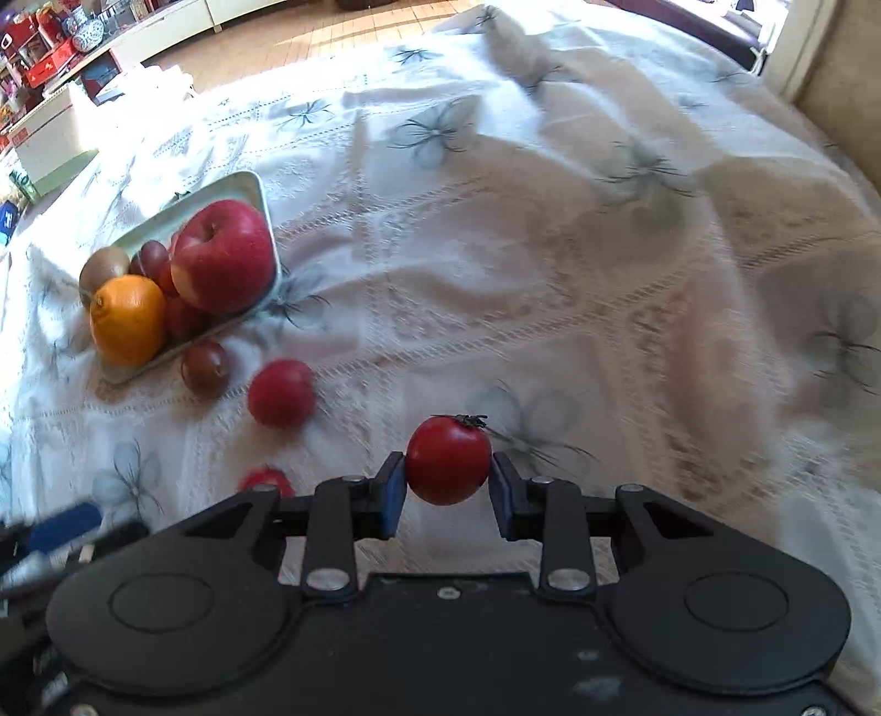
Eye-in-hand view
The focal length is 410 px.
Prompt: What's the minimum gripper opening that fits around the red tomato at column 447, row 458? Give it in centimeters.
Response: Maybe 2.8 cm.

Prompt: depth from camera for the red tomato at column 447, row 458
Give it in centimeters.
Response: Its depth is about 12.9 cm.

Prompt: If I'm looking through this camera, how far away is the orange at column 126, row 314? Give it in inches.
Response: Depth: 8.6 in.

